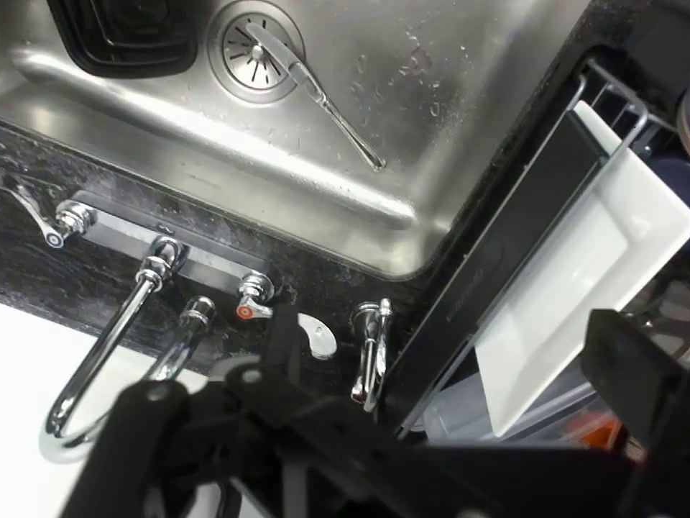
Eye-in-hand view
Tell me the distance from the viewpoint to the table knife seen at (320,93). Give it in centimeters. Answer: 62.3 cm.
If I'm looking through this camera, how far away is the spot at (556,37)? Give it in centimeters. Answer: Close to 46.8 cm.
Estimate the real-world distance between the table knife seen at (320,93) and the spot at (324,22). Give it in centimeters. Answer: Around 7.7 cm.
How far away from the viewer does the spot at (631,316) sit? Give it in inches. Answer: It's 15.8 in away.
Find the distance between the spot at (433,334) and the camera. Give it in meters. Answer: 0.495 m, roughly.
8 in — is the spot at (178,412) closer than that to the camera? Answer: yep
